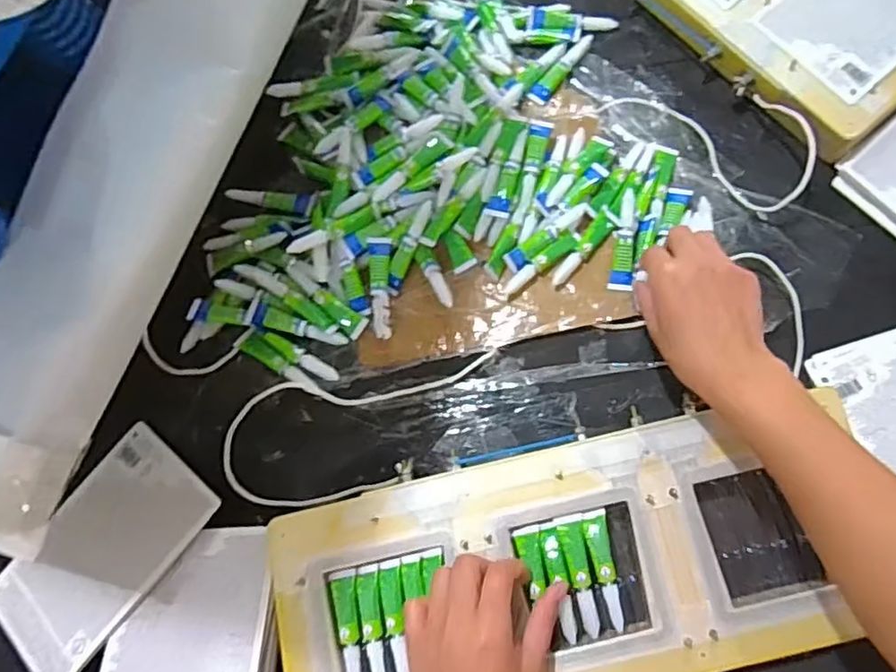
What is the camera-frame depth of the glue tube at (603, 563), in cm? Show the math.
Edge pixels: (592, 511), (616, 632)
Physical span across the line of sight ≈ 8.7 cm
Span in the image = sqrt((616 - 592)^2 + (632 - 511)^2) = 123 px
Focal length ≈ 610 px
Distance from the camera = focal length * physical span / span in the image = 610 * 8.7 / 123 = 43.1 cm
